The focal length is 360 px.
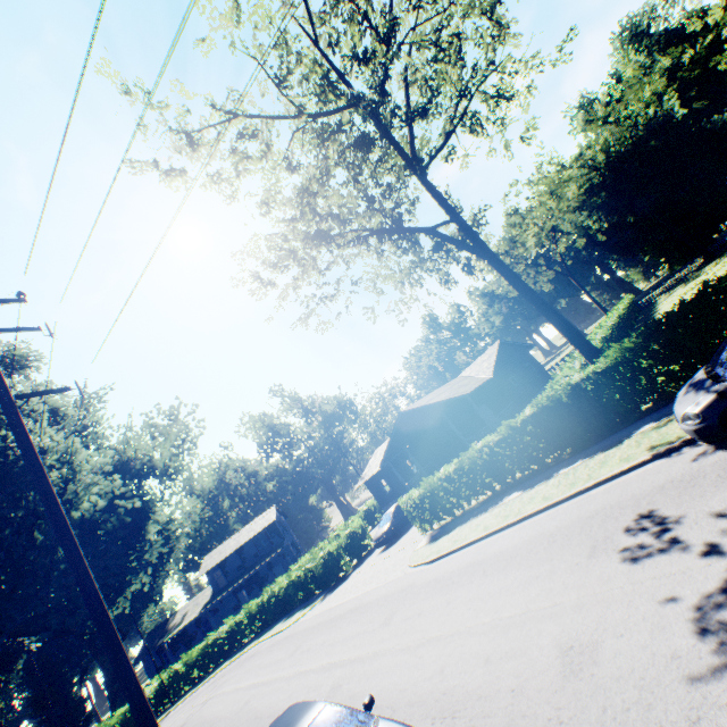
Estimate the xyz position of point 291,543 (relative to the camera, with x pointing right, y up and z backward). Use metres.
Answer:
(-9.97, -24.89, -50.25)

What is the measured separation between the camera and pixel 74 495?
52.0 feet

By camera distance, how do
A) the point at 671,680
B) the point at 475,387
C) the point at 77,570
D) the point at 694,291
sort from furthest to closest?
the point at 694,291
the point at 475,387
the point at 77,570
the point at 671,680

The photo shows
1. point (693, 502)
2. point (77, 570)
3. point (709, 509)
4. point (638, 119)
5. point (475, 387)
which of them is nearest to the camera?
point (77, 570)

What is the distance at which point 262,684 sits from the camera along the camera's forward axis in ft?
51.9

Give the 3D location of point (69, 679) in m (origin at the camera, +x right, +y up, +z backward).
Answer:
(-45.34, -48.85, -56.12)

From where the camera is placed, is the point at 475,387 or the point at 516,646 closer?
the point at 516,646

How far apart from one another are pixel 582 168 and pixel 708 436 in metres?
40.2

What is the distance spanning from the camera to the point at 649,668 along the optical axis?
4410 mm

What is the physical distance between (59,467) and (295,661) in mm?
13082

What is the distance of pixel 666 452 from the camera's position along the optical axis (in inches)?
345

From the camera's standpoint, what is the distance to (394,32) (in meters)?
13.6

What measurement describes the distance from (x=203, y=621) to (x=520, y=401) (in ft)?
150

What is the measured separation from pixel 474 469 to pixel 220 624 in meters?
44.7

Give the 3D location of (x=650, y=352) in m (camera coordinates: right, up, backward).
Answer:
(9.72, 0.37, -12.31)

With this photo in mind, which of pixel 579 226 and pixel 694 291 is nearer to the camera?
pixel 694 291

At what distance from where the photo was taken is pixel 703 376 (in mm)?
7965

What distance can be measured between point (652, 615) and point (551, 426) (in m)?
9.39

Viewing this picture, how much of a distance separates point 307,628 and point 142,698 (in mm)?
16848

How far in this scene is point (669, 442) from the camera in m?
8.91

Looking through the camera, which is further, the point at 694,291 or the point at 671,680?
the point at 694,291

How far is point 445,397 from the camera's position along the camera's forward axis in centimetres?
2653

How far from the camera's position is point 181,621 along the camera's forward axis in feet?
146
